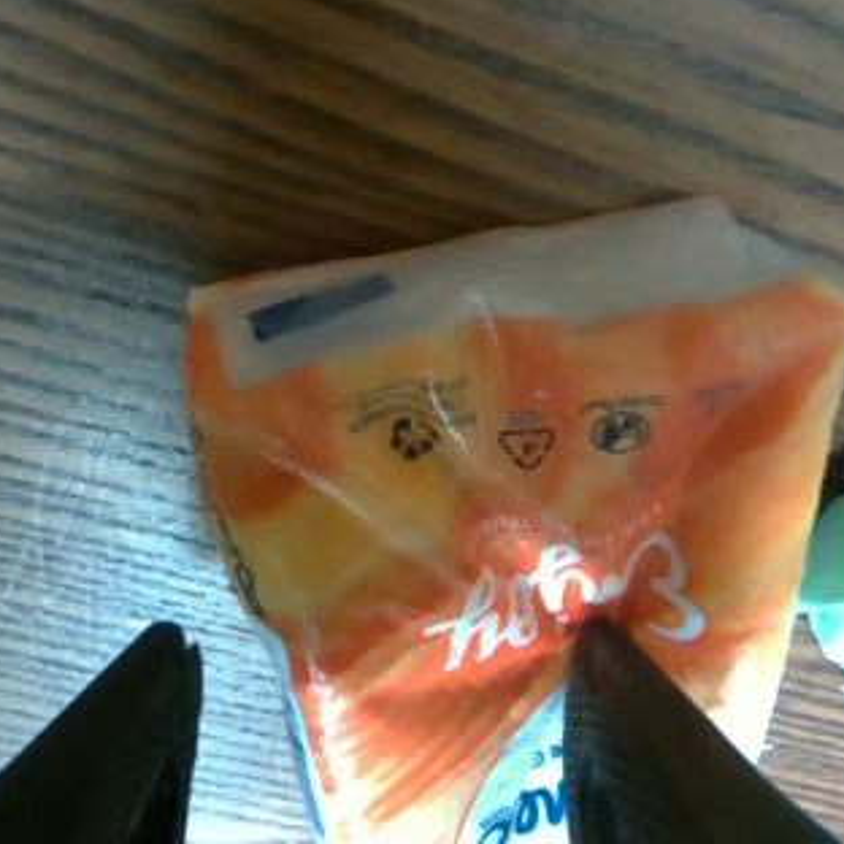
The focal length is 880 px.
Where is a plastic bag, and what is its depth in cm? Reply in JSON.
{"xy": [515, 409], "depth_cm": 7.5}
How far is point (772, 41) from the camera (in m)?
0.077
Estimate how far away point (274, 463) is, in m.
0.074
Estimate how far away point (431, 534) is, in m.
0.075
